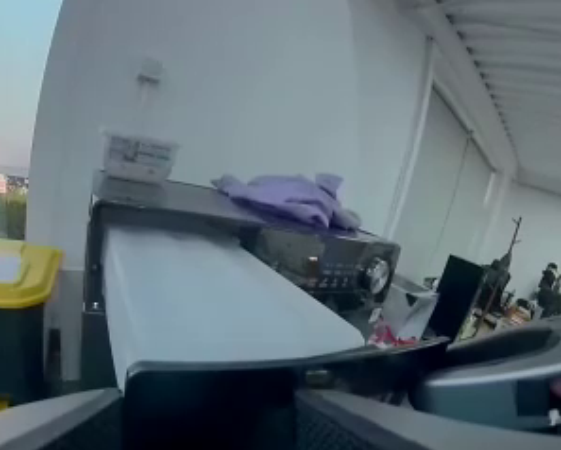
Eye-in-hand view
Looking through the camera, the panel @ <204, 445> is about 8.8 cm away.
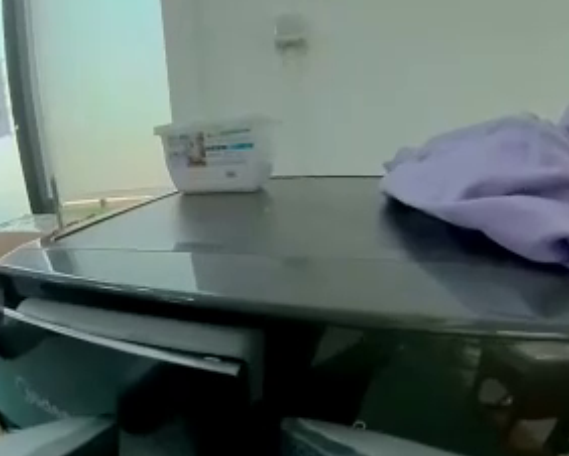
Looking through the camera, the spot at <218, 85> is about 85.9 cm away.
